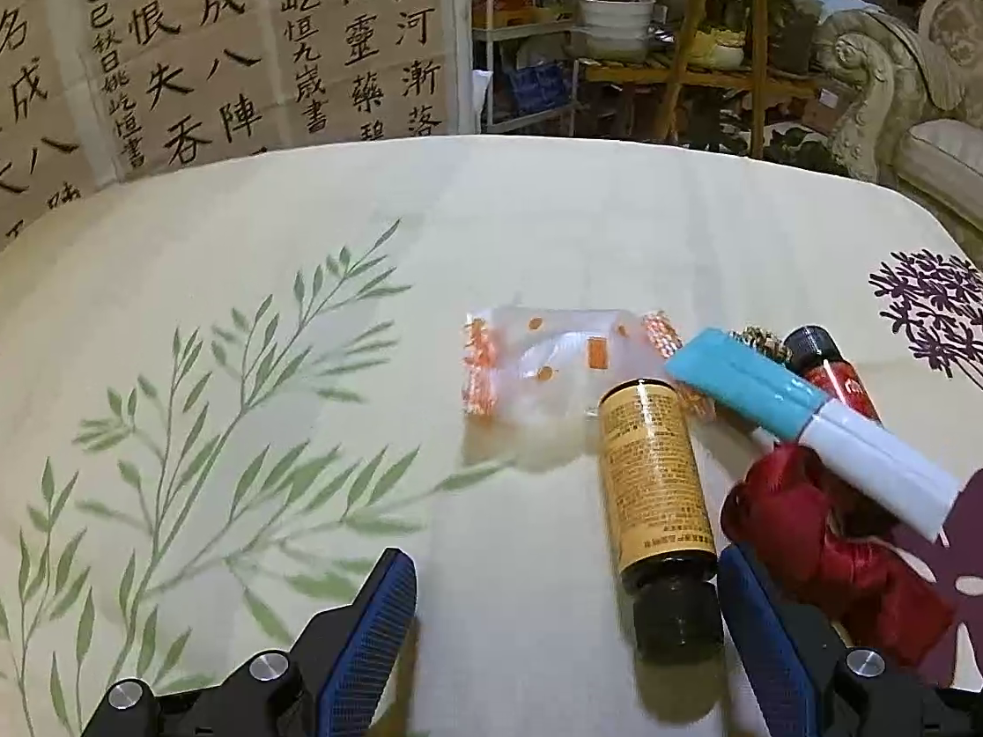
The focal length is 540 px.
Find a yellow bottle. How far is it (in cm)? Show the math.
Pixel: (653, 481)
Endpoints: (608, 533), (707, 512)
Size in pixels = sqrt((707 - 608)^2 + (533 - 512)^2) = 101 px
Actual size: about 2.4 cm
Depth = focal length * actual size / size in pixels = 540 * 2.4 / 101 = 12.8 cm
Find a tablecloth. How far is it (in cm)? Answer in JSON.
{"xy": [250, 270], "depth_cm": 21.3}
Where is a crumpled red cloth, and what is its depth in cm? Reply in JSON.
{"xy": [832, 560], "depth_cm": 11.2}
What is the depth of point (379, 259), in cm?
21.6
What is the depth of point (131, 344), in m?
0.182
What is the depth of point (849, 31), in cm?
102.6
